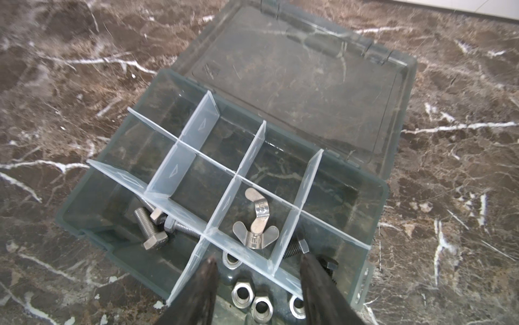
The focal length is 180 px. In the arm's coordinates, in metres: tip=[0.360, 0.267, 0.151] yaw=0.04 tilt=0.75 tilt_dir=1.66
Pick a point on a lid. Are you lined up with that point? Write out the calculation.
Lid: at (323, 83)
Spot straight below the gripper: (262, 238)
Gap right in the image ≈ 0.094 m
Gap up in the image ≈ 0.204 m
Image right, in the arm's axes = (cos(yaw), sin(yaw)) = (cos(0.04), sin(0.04)) = (0.999, 0.040)
Image up, in the arm's axes = (-sin(yaw), cos(yaw)) = (-0.040, 0.999)
Move = gap right × image right + gap up × image up = 0.094 × (0.999, 0.040) + 0.204 × (-0.040, 0.999) = (0.086, 0.208) m
Target = tip + move = (0.360, 0.267) + (0.086, 0.208) = (0.446, 0.475) m
Distance to move = √(0.086² + 0.208²) = 0.225 m
Lined up (within 0.02 m)? 0.225 ≥ 0.02, so no
